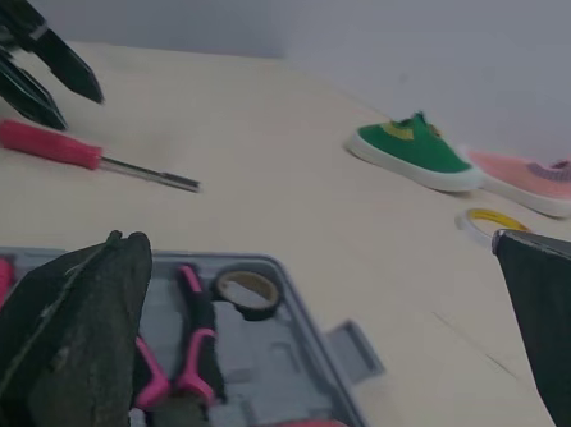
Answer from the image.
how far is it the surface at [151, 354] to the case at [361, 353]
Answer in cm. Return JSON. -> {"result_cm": 11.6}
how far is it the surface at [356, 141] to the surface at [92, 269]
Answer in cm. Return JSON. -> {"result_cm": 60.2}
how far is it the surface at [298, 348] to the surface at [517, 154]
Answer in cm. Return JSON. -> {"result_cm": 55.0}
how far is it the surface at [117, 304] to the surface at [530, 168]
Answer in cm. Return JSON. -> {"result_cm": 67.3}
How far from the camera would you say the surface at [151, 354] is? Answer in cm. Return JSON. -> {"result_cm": 25.8}
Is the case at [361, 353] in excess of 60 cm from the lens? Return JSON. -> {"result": false}
